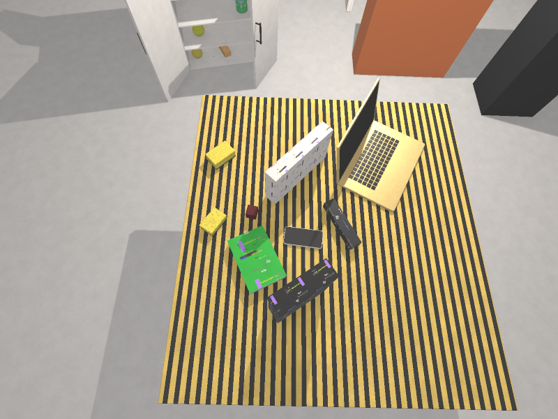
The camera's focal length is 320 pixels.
How far is the phone at pixel (303,237) from where the picture was taken? A rough figure will do. Reply in plain English.
Answer: The camera is 4 ft from the phone at pixel (303,237).
How far is the box at pixel (301,290) from where the picture was taken? A rough figure will do. Reply in plain English.
Answer: The camera is 3 ft from the box at pixel (301,290).
How far is the laptop at pixel (375,157) from where the picture was taken? A rough figure will do. Reply in plain English.
Answer: The camera is 4 ft from the laptop at pixel (375,157).
How far is the sponge at pixel (220,155) from where the picture was taken? A rough figure will do. Reply in plain English.
Answer: The camera is 4 ft from the sponge at pixel (220,155).
